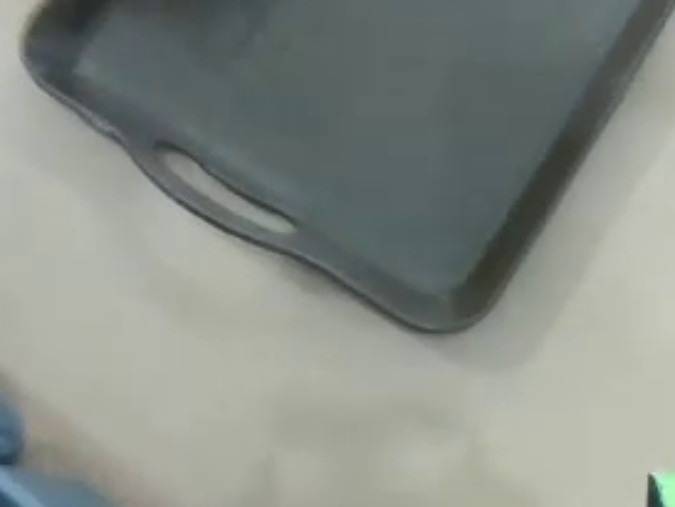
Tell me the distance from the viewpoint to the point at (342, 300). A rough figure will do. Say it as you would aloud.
forty-five centimetres
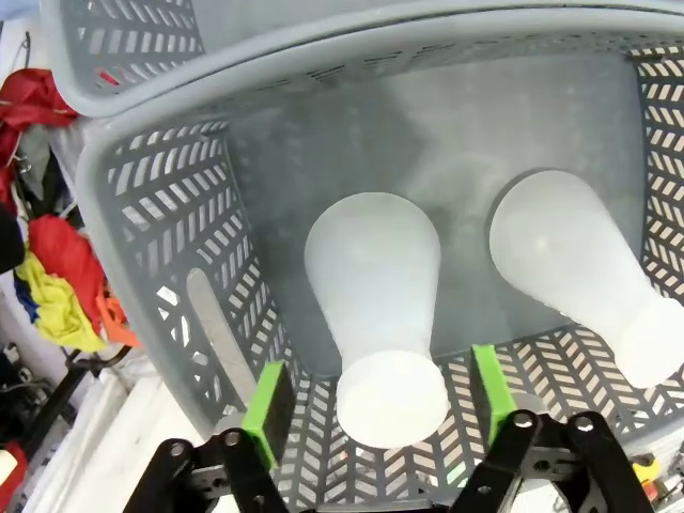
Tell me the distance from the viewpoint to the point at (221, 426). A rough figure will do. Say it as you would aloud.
eleven centimetres
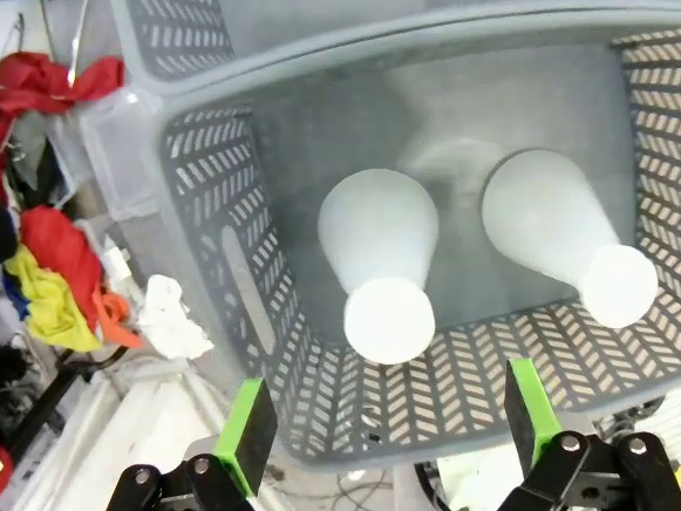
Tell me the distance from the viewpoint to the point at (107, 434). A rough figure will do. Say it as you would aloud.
one hundred twenty-seven centimetres
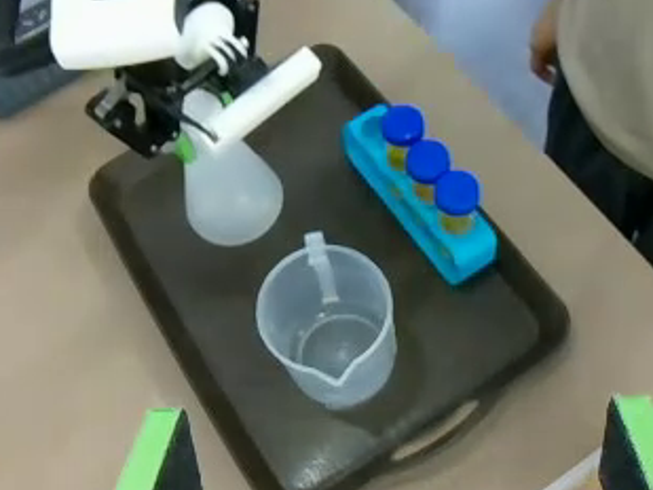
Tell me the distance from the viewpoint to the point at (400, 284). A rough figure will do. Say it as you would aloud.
sixty-six centimetres
